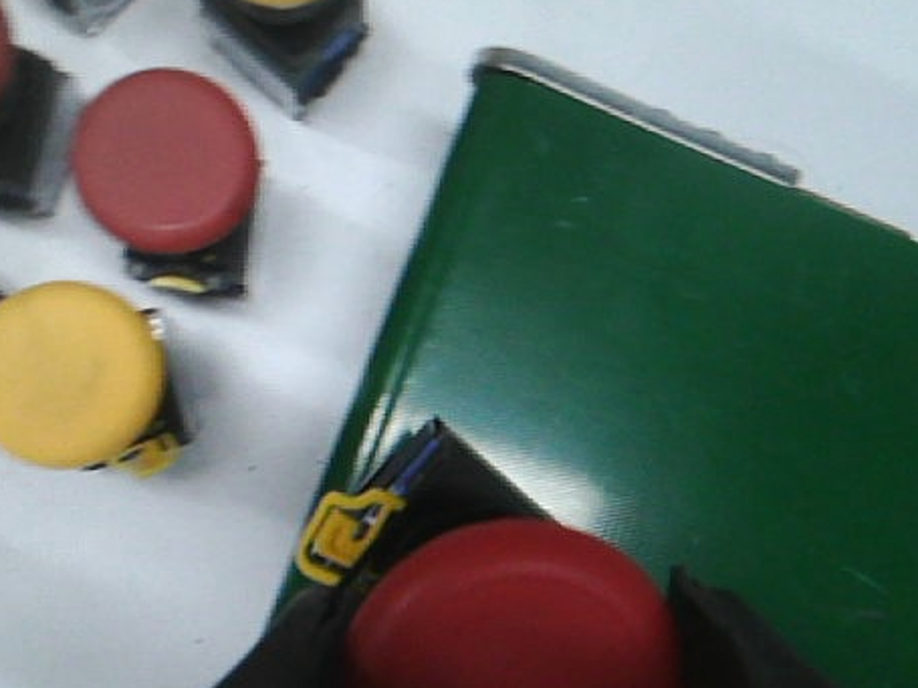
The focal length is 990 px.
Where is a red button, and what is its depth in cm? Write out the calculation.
Pixel: (164, 152)
Edges: (136, 73), (195, 249)
Span in the image = √((195 − 136)² + (249 − 73)²) = 186 px
Real span ≈ 3.8 cm
Distance from the camera = focal length × real span / span in the image = 990 × 3.8 / 186 = 20.2 cm
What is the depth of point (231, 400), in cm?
28.0
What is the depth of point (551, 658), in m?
0.110
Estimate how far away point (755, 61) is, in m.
0.308
